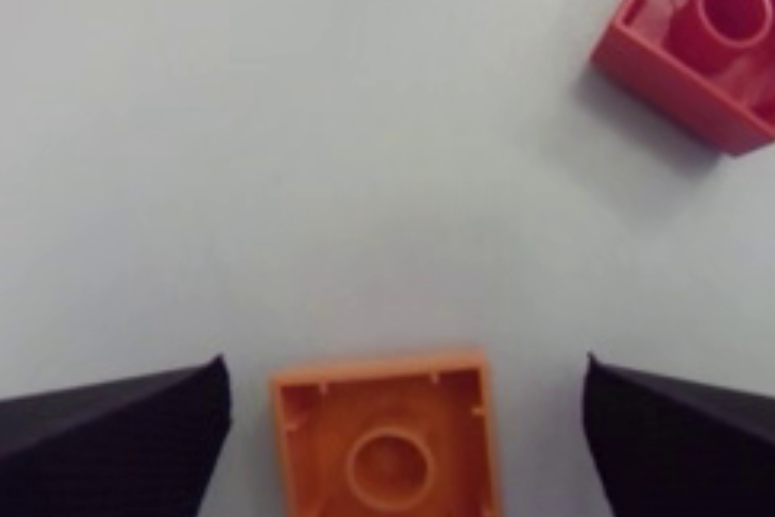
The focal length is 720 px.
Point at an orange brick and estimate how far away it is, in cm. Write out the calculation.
Pixel: (387, 435)
Endpoints: (284, 472), (491, 454)
Size in pixels = √((491 - 284)² + (472 - 454)²) = 208 px
Physical size ≈ 3.1 cm
Distance = focal length · physical size / size in pixels = 720 · 3.1 / 208 = 10.7 cm
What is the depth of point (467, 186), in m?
0.124
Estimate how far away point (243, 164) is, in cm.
12.8
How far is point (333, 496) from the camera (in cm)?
10.3
